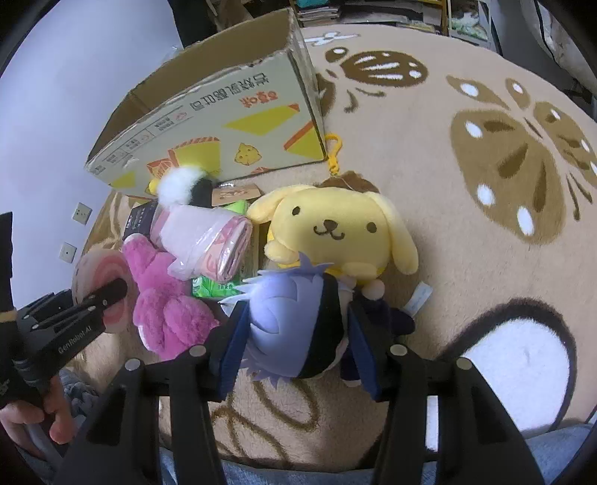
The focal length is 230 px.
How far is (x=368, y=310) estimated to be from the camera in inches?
4.63

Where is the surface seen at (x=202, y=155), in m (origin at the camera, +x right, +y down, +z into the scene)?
(-0.085, -0.082, 0.180)

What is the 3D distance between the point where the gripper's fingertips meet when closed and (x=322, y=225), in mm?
51

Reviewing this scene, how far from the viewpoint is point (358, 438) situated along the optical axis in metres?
0.121

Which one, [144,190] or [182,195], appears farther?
[144,190]

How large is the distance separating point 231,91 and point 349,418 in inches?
9.33

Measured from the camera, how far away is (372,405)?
12.8 centimetres

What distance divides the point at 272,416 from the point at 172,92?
38.7 centimetres

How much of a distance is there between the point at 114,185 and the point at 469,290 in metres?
0.362

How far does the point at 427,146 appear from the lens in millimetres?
173

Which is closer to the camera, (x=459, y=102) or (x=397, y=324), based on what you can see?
(x=397, y=324)

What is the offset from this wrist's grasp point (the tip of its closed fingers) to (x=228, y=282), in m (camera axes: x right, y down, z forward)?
(-0.047, -0.013, 0.018)

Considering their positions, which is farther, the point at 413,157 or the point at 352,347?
the point at 413,157

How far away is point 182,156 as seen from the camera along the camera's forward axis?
0.579 ft

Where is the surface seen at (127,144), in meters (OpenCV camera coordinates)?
(-0.150, -0.090, 0.145)

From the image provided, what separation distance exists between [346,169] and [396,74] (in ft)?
0.577

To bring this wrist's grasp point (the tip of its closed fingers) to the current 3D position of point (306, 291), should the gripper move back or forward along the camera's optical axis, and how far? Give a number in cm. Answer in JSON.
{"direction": "back", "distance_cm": 2.1}

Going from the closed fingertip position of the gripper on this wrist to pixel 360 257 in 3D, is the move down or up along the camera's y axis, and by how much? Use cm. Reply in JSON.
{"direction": "up", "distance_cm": 3.1}

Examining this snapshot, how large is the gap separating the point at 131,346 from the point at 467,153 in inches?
15.96

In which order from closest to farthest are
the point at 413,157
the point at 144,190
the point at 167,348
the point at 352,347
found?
1. the point at 352,347
2. the point at 167,348
3. the point at 413,157
4. the point at 144,190

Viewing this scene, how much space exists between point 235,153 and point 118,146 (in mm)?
113

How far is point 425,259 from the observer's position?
0.148 metres

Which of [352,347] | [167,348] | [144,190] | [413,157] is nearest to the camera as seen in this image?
[352,347]

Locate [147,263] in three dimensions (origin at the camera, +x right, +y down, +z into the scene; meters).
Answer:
(-0.117, 0.013, 0.152)

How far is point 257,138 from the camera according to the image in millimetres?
169

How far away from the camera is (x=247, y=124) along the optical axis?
15.2 centimetres

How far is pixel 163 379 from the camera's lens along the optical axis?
62 mm
